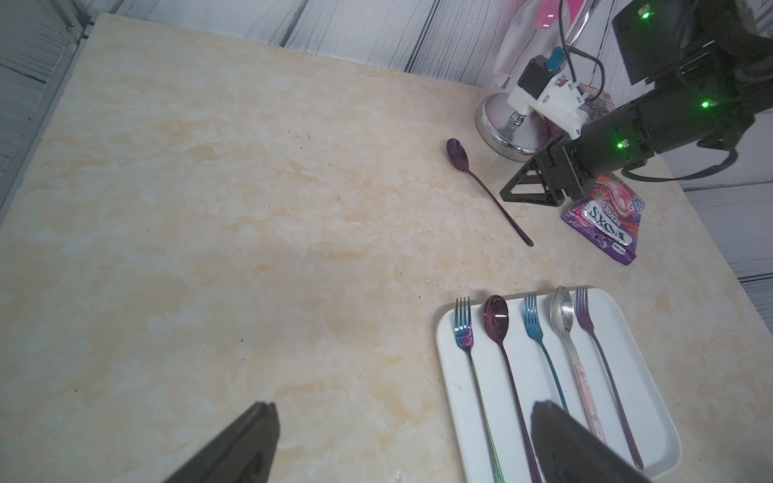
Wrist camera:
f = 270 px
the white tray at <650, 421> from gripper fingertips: 441 millimeters.
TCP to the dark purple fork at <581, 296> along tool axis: 250 millimeters.
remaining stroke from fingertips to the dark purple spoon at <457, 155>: 378 millimeters.
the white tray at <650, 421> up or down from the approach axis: Down.
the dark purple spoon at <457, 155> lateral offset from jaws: Right by 104 millimeters.
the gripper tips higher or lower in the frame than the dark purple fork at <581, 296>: Lower.
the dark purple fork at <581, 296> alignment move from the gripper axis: Right by 267 millimeters, down by 139 millimeters.
